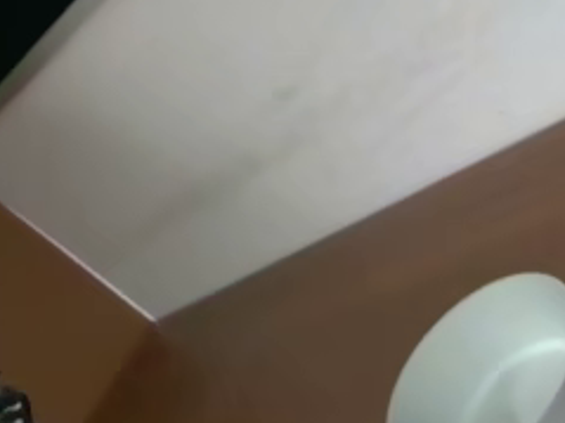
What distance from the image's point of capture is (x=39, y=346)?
3.671 ft

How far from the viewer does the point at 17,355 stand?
1.10 meters

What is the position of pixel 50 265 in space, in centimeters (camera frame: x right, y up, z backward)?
(-32.0, -7.4, -117.2)

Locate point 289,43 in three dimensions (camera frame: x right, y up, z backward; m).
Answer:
(0.009, 0.168, -0.767)

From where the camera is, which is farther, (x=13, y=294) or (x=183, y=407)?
(x=13, y=294)

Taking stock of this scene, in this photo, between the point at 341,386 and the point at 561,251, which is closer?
the point at 561,251

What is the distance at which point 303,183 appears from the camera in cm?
89.5

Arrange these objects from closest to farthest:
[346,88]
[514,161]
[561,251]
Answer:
1. [561,251]
2. [514,161]
3. [346,88]

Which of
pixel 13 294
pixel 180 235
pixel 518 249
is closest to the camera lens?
pixel 518 249

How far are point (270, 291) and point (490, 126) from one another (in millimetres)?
352

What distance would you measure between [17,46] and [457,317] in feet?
3.28

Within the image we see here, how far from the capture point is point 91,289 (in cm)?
119.3

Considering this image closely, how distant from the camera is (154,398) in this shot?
97.9cm

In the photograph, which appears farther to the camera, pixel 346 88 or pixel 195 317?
pixel 195 317

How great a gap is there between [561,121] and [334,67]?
23.0 cm

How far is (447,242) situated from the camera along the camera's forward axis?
2.265 ft

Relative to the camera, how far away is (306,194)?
0.91m

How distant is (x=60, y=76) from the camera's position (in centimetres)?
94.0

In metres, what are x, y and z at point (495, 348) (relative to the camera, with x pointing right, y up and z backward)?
(0.121, -0.078, -0.429)

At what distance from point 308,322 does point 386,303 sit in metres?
0.12

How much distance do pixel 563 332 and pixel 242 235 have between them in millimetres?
636

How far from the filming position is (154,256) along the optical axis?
1106 mm

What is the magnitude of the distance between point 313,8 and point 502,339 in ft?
1.35
